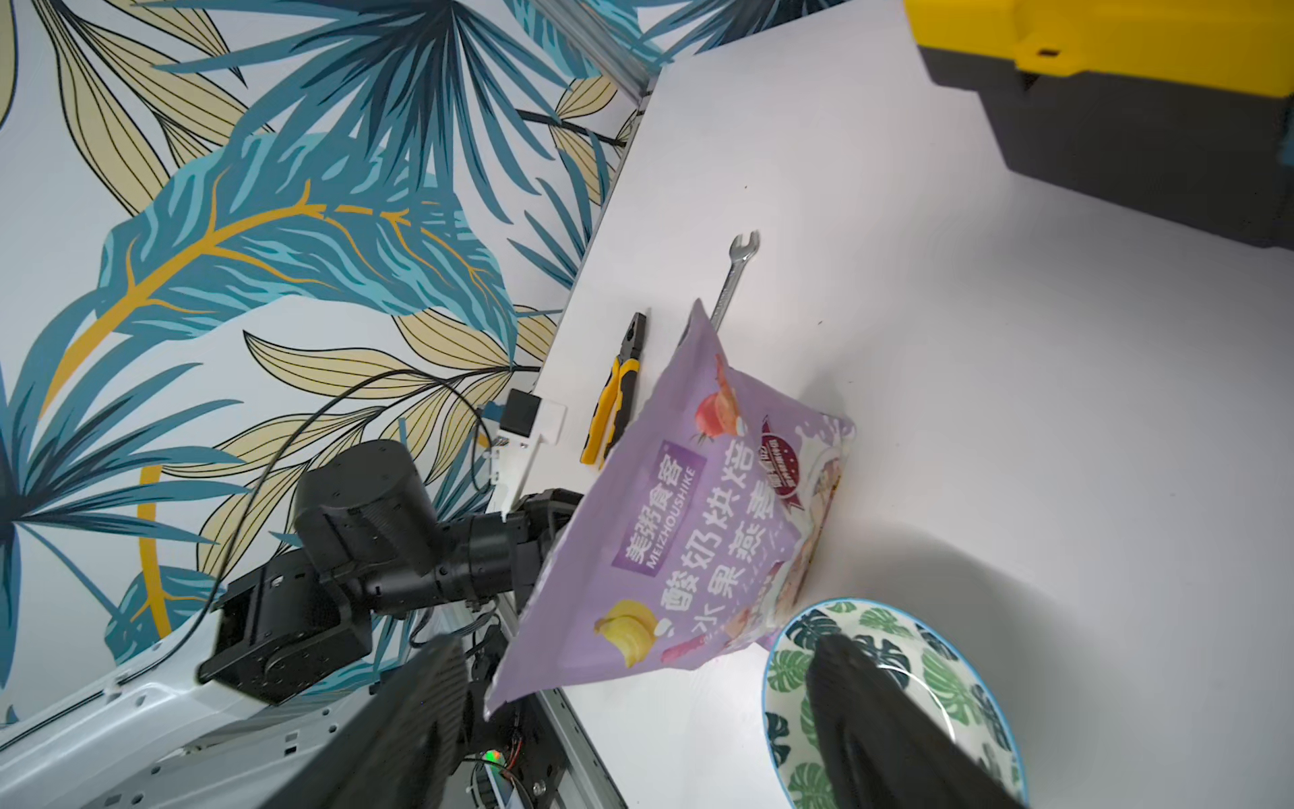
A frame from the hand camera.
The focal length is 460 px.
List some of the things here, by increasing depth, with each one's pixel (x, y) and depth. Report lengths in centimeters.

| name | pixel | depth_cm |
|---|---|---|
| green leaf-patterned bowl | [927, 668] | 25.3 |
| yellow and black pliers | [614, 405] | 51.8 |

